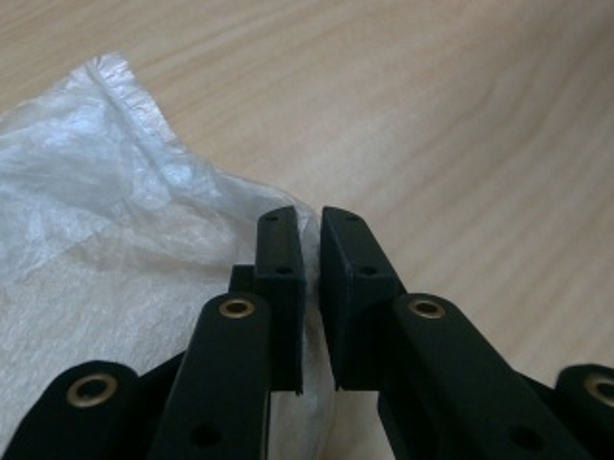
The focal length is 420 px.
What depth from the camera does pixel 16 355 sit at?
8.5 cm

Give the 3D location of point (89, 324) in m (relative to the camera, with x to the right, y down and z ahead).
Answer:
(-0.049, 0.021, 0.089)

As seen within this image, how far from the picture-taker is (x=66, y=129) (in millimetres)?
114

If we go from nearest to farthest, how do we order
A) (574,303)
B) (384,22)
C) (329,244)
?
(329,244) → (574,303) → (384,22)

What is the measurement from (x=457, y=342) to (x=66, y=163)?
0.346 feet

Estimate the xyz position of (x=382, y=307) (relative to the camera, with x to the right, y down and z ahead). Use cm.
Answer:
(1.4, 1.4, 7.7)

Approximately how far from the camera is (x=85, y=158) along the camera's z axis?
111 mm

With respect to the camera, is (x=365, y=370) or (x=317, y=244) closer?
(x=365, y=370)

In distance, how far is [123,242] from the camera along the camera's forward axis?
10.0cm

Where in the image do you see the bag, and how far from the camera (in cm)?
[56,252], 9.7 cm

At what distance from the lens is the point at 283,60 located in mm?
152

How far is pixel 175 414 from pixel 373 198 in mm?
91

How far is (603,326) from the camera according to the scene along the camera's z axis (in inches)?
4.50

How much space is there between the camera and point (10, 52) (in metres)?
0.147

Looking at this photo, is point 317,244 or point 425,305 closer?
point 425,305

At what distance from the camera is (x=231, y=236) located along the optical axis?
10.2 centimetres

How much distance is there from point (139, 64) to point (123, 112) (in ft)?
0.111

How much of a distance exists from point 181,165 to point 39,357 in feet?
0.192
